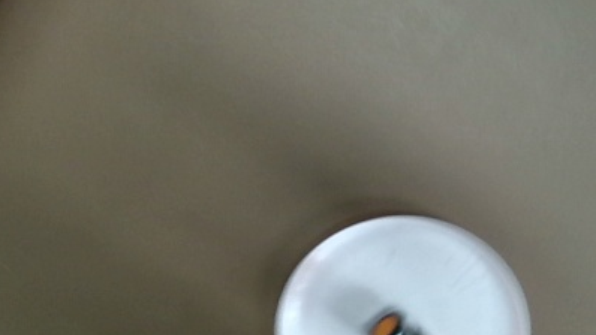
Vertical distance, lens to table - 0.43 meters.
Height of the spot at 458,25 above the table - 0.00 meters.
